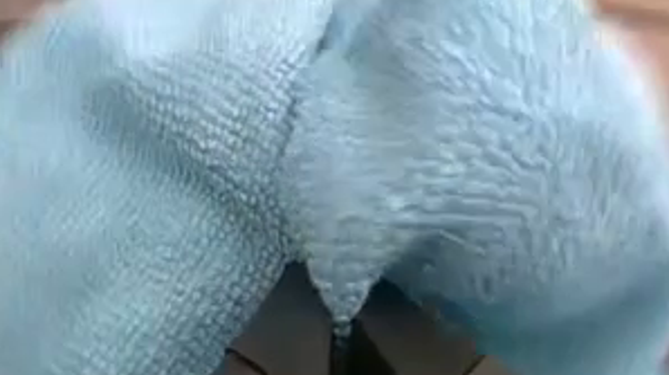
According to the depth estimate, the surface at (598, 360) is 0.12 m from the camera.
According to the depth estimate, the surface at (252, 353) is 0.07 m from the camera.
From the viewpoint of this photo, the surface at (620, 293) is 0.11 m away.
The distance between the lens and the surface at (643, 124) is 0.11 m.
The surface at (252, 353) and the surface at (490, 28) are 0.06 m apart.
